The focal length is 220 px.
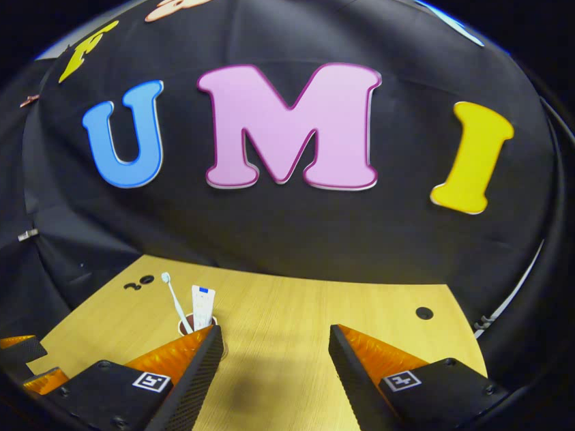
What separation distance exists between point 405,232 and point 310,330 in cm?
35.5

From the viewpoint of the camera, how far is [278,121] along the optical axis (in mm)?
393

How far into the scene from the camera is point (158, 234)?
616 millimetres

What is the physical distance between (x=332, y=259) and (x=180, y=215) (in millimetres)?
439

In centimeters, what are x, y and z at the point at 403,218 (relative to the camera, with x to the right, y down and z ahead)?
(27.9, 0.3, 47.6)

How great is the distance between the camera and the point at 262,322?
0.468 m

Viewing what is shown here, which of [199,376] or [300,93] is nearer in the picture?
[199,376]

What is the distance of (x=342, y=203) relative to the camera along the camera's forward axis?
1.570 feet

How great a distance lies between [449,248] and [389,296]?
0.238 m

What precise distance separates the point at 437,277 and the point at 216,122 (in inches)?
30.30

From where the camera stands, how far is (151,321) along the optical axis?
42.2 cm

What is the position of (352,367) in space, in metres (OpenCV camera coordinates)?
(0.036, 0.089, 0.084)

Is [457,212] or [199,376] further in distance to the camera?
[457,212]

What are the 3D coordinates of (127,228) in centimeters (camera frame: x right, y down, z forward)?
(-55.3, 4.1, 61.1)

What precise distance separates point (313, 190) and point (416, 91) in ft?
1.149

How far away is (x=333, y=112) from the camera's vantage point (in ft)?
1.236

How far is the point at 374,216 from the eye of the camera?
1.593 feet

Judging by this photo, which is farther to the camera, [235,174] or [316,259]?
[316,259]

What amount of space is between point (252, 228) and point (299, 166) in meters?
0.221

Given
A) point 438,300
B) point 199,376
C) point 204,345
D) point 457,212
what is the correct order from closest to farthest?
point 199,376, point 204,345, point 457,212, point 438,300

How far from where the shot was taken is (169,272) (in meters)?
0.654

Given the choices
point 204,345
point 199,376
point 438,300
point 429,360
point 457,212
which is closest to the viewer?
point 199,376

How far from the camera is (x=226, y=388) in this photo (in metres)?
0.274
